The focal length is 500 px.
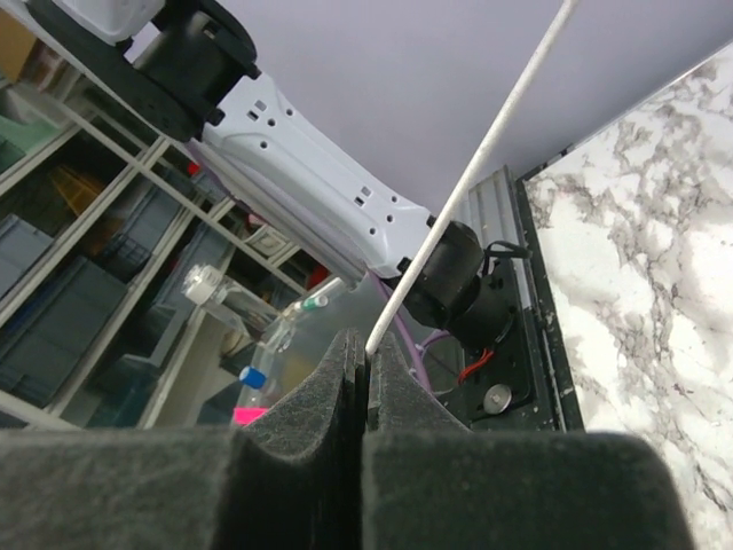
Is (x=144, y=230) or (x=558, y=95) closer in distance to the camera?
(x=558, y=95)

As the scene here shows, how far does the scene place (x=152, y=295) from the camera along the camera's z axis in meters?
2.30

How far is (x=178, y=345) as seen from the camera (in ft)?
7.29

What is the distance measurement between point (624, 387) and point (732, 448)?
8.5cm

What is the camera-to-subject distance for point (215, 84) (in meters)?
0.38

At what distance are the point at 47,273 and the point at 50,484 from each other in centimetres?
222.5

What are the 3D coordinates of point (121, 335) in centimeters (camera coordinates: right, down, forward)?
(-101.1, 25.0, 209.4)

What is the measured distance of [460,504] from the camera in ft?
0.10

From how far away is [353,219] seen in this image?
1.347ft

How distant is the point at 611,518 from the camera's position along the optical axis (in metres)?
0.03

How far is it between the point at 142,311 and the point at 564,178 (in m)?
2.04

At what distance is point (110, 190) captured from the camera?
2356 millimetres

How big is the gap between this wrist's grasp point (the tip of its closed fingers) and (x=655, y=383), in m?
0.30

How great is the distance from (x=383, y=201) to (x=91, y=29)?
0.24 metres

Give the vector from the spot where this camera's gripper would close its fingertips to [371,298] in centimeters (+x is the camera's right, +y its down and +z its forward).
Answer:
(0.7, 1.6, 61.2)

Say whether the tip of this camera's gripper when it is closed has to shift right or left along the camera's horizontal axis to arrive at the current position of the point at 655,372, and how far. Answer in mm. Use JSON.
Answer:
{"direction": "right", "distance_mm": 216}

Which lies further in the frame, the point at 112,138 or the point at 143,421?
the point at 112,138

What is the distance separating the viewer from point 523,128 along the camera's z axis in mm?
665

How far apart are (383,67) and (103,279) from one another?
184.2cm

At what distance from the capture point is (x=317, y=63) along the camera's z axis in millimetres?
641

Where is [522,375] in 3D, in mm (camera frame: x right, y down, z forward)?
(143, 92, 448)

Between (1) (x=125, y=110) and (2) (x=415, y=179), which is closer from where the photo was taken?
(2) (x=415, y=179)

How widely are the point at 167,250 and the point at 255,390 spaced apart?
1.78 metres

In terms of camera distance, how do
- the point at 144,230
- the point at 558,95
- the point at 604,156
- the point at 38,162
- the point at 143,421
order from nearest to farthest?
the point at 604,156
the point at 558,95
the point at 143,421
the point at 38,162
the point at 144,230

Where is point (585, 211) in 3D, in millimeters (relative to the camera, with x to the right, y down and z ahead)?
(239, -69, 528)

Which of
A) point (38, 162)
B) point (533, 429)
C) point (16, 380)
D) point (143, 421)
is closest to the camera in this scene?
point (533, 429)

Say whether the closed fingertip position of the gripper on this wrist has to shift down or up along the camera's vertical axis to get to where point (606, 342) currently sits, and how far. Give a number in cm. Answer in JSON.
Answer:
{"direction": "down", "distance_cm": 3.7}
